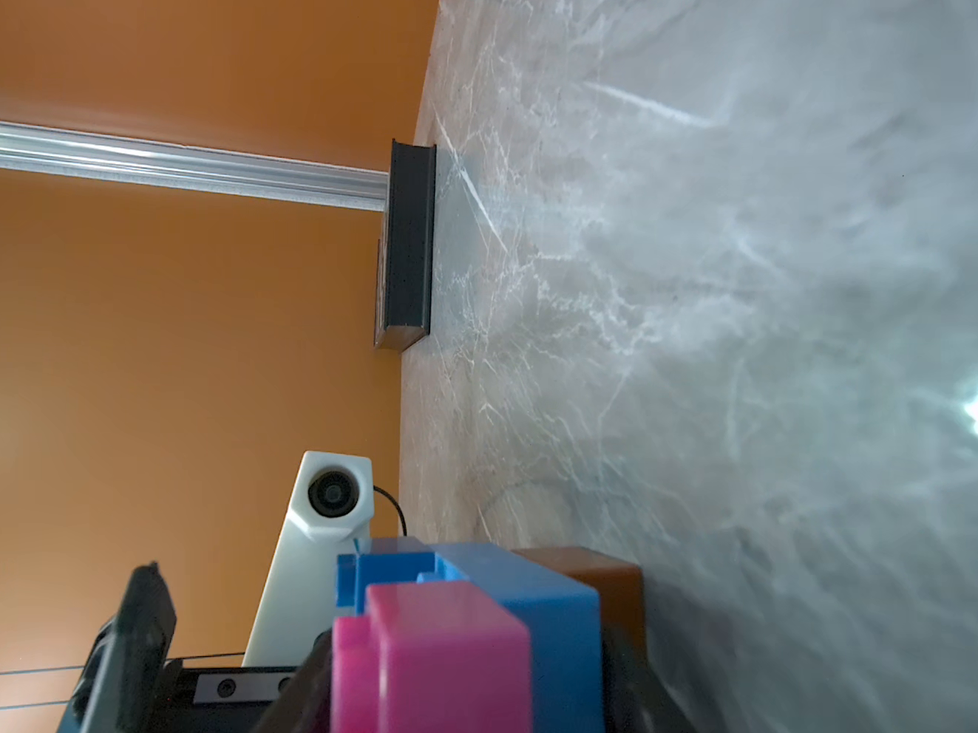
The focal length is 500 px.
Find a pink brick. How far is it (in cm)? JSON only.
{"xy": [429, 704], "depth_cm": 6.2}
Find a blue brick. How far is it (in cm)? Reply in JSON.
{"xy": [553, 603], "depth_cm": 8.4}
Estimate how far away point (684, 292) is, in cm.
9.6
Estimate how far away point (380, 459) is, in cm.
71.1
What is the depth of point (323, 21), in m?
0.518
